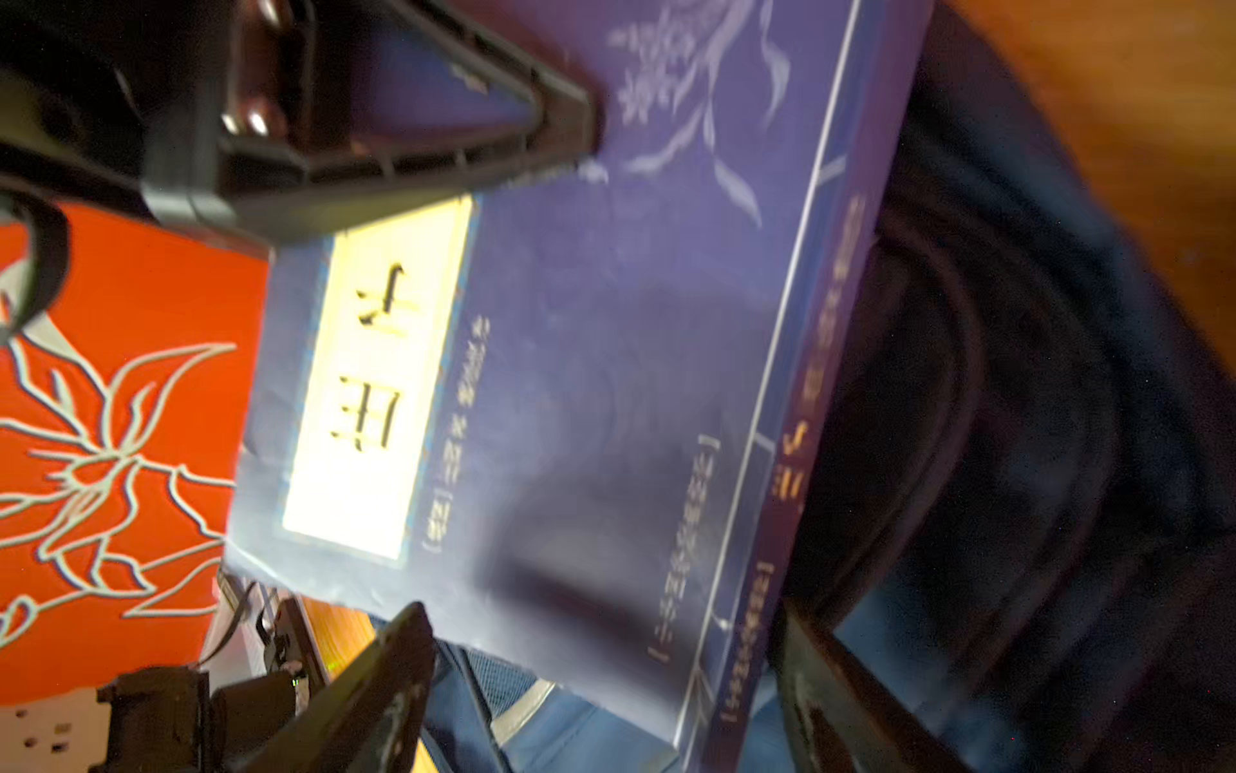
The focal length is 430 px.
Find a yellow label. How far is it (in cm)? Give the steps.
Position in the image: (374, 374)
Opposite edges: (312, 355), (437, 381)
Apparent size = sqrt((437 - 312)^2 + (381 - 355)^2) = 128 px
Physical size ≈ 3.4 cm
Distance = focal length * physical size / apparent size = 430 * 3.4 / 128 = 11.4 cm
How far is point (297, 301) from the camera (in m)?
0.110
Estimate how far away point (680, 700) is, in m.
0.091
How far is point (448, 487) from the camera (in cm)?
10.6
